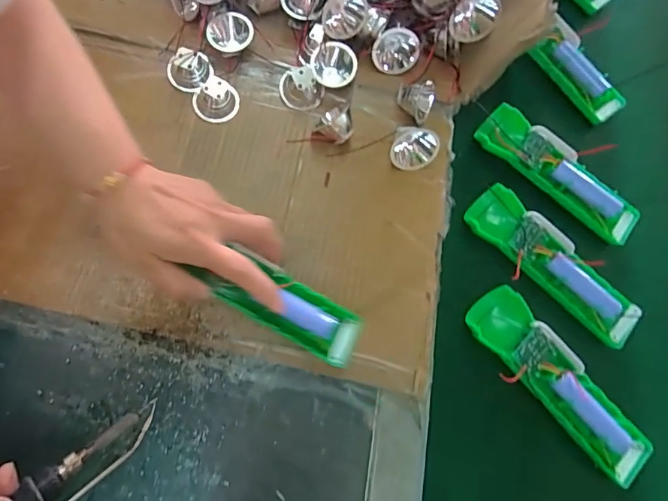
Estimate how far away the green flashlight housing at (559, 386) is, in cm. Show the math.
Edges: (481, 299), (642, 470)
Physical span: about 18.7 cm
Span in pixels = sqrt((642 - 481)^2 + (470 - 299)^2) = 235 px
Focal length: about 430 px
Distance from the camera = focal length * physical span / span in pixels = 430 * 18.7 / 235 = 34.2 cm
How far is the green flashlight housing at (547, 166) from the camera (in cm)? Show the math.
Edges: (487, 117), (633, 229)
Physical span: about 17.4 cm
Span in pixels = sqrt((633 - 487)^2 + (229 - 117)^2) = 184 px
Distance from the camera = focal length * physical span / span in pixels = 430 * 17.4 / 184 = 40.7 cm
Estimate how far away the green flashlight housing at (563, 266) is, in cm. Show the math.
Edges: (475, 198), (632, 331)
Physical span: about 17.9 cm
Span in pixels = sqrt((632 - 475)^2 + (331 - 198)^2) = 206 px
Distance from the camera = focal length * physical span / span in pixels = 430 * 17.9 / 206 = 37.4 cm
